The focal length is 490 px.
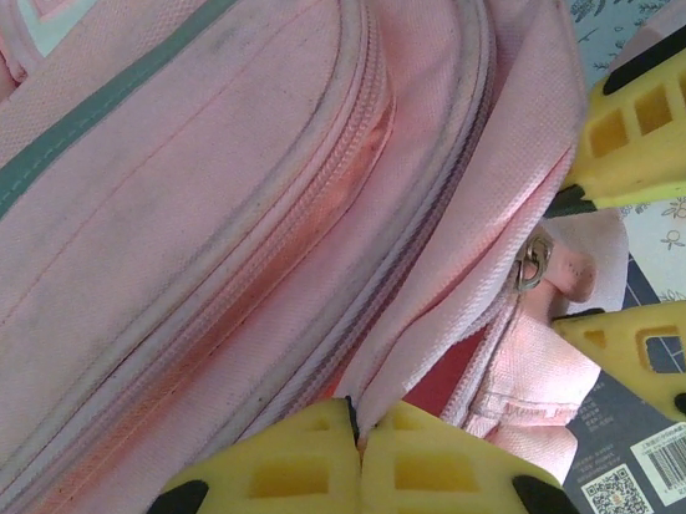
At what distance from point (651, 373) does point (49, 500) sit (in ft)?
0.500

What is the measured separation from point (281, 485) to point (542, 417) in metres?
0.093

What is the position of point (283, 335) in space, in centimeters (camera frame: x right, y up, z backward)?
(-1.3, -1.7, -10.9)

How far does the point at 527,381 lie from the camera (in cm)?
13.0

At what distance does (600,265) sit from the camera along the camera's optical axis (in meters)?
0.136

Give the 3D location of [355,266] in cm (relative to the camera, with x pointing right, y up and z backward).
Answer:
(0.3, -0.2, -10.6)

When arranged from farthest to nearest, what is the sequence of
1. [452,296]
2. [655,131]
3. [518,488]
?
[655,131], [452,296], [518,488]

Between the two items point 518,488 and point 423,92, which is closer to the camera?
point 518,488

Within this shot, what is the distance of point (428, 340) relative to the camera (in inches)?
3.23

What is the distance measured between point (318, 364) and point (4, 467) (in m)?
0.090

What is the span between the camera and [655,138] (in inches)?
4.39

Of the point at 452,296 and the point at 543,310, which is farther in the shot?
the point at 543,310

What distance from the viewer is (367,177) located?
0.378ft

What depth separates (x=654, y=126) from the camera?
11.7 centimetres

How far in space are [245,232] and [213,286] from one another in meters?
0.015

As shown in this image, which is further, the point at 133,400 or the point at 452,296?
the point at 133,400

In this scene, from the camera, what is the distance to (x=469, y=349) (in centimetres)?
12.2

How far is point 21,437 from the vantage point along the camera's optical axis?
12.5cm

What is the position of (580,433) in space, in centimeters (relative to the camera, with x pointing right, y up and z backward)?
(11.6, -8.6, -23.4)

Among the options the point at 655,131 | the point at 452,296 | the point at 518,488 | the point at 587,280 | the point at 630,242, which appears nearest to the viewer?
the point at 518,488

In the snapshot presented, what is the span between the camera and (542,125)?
0.285 ft

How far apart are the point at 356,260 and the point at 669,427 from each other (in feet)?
0.696

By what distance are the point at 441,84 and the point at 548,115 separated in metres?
0.032
